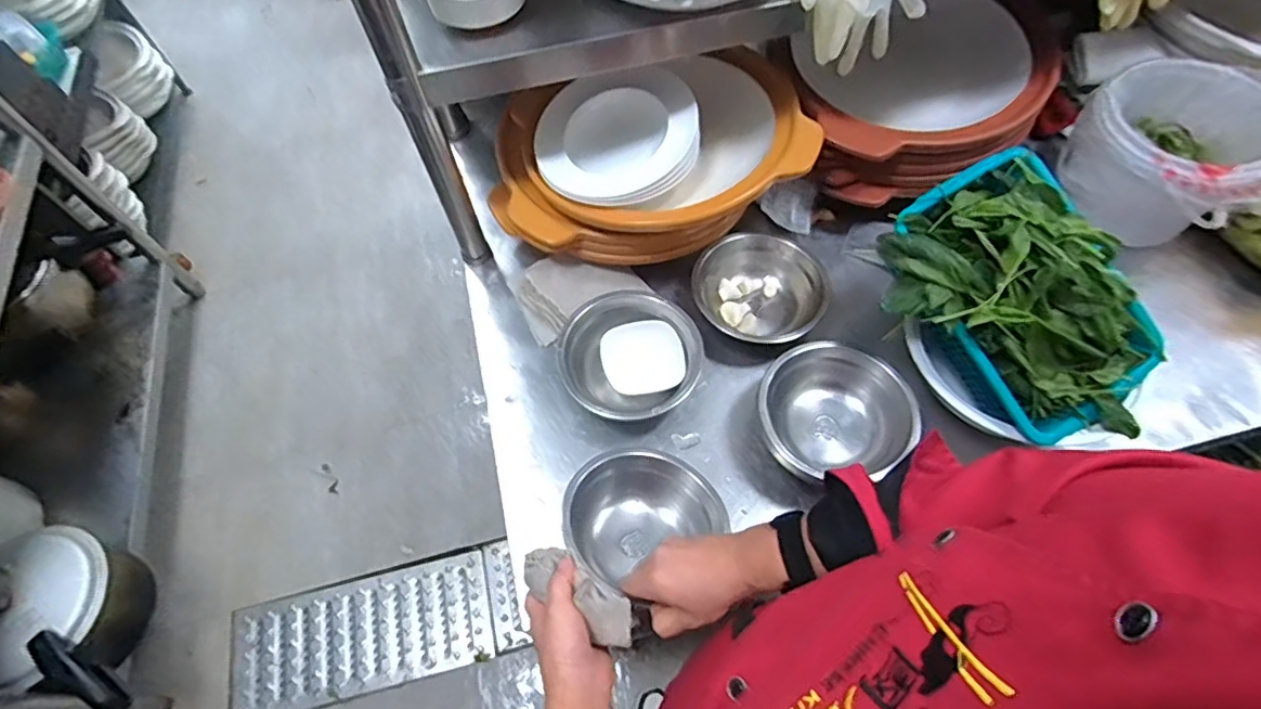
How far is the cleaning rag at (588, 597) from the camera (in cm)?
56.0
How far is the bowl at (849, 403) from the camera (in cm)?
71.7
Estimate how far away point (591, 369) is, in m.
0.719
